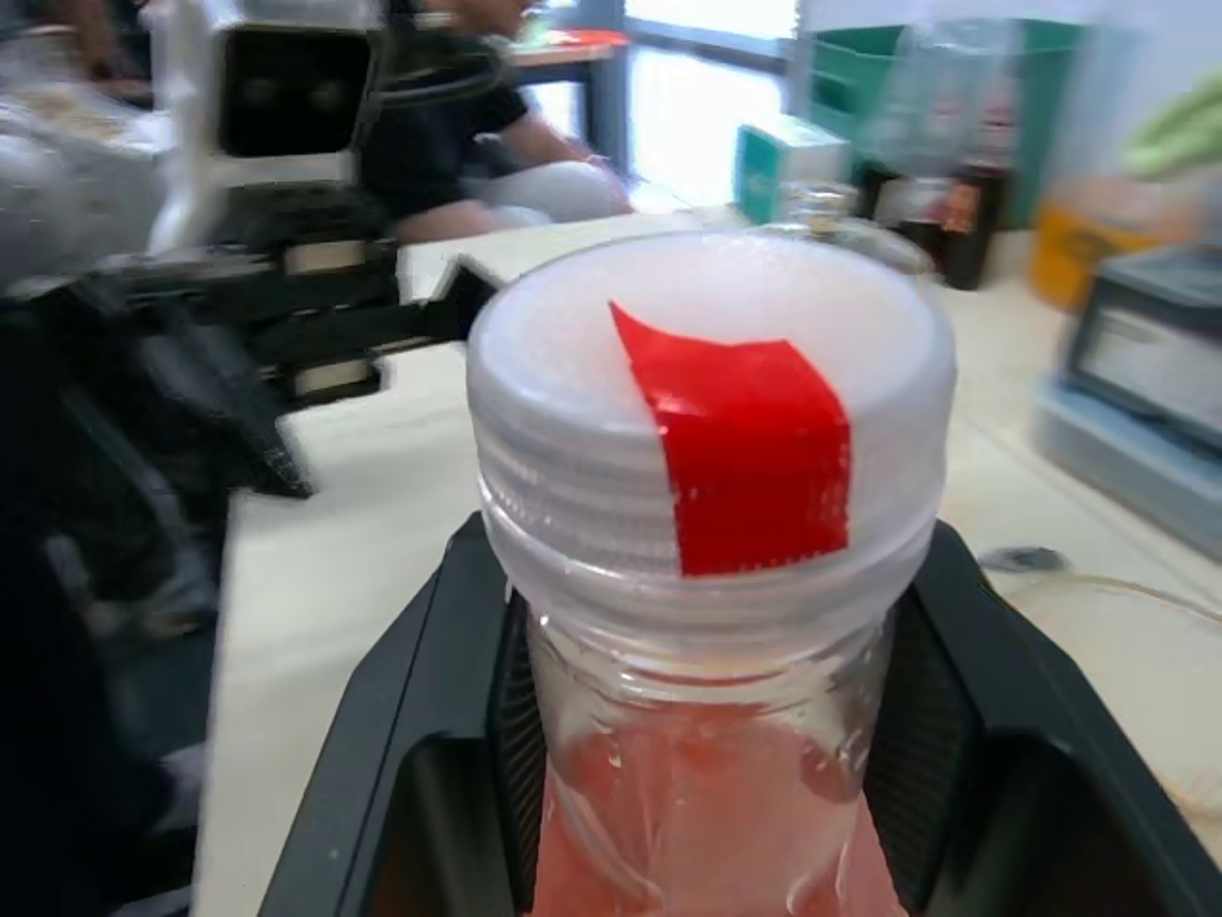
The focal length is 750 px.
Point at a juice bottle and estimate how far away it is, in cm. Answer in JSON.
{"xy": [715, 539], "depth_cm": 5.4}
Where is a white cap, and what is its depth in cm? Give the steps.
Location: (575, 478)
Opposite edges: (477, 439), (947, 422)
Span in pixels = sqrt((947 - 477)**2 + (439 - 422)**2) = 470 px
True span ~ 3.7 cm
Distance = focal length * true span / span in pixels = 750 * 3.7 / 470 = 5.9 cm
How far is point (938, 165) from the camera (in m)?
0.53
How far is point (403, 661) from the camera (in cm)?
6.3
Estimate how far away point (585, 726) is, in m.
0.07
